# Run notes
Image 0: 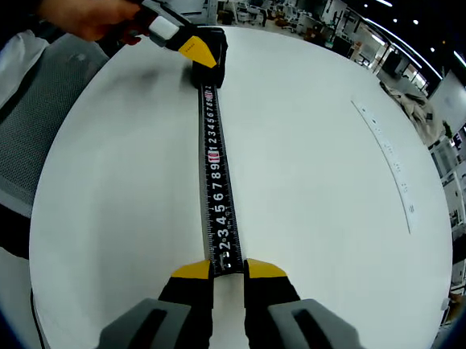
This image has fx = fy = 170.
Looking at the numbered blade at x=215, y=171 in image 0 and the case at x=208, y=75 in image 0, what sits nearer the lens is the numbered blade.
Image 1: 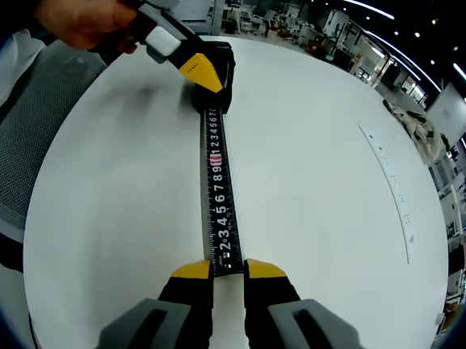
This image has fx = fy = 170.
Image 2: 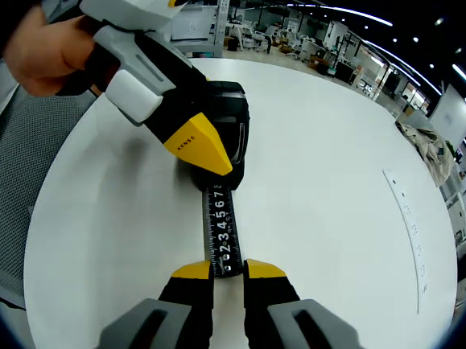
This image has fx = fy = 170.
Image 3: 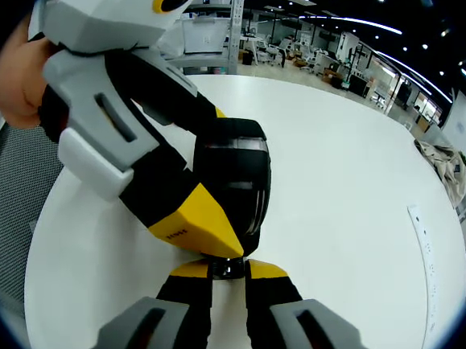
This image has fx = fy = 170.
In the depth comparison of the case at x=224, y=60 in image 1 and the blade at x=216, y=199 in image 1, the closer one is the blade.
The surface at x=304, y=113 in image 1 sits 26 cm from the camera.
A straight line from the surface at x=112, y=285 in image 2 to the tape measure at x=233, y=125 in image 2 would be 17 cm long.
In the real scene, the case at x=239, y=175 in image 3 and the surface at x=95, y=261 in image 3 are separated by 15 cm, point to point.
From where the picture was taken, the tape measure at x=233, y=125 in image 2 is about 12 cm away.
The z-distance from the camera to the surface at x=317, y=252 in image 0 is 14 cm.
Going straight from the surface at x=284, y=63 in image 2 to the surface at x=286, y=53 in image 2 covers 126 cm.
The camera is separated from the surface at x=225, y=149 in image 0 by 17 cm.
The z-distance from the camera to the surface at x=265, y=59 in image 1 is 37 cm.
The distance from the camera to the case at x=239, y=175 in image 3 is 9 cm.
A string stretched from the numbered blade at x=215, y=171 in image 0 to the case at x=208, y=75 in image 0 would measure 14 cm.
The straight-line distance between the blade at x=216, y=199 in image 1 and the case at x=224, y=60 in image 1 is 15 cm.
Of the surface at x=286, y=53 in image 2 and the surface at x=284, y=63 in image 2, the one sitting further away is the surface at x=286, y=53 in image 2.
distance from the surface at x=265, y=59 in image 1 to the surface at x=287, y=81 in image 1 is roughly 12 cm
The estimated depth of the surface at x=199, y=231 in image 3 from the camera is 6 cm.
